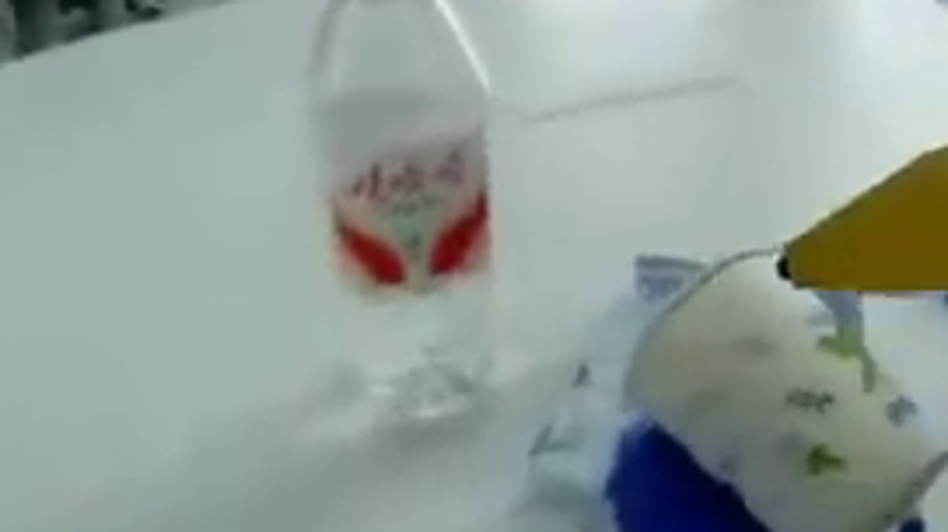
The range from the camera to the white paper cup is 0.174 meters.
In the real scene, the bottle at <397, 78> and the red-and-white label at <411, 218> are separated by 0.041 meters, point to point.
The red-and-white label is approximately 0.047 meters in width.
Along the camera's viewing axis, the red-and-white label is 0.216 meters out.
